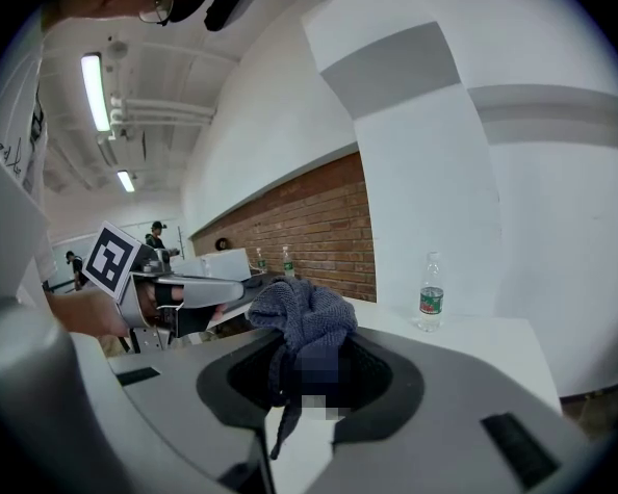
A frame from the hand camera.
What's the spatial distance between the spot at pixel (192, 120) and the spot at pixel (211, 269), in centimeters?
192.3 centimeters

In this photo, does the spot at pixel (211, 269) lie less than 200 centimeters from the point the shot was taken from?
yes

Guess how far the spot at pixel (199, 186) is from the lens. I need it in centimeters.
206.9 centimeters

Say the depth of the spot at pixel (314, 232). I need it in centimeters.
93.7 centimeters

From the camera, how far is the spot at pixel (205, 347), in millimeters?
64 millimeters

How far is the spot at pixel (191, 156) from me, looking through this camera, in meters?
2.322 meters

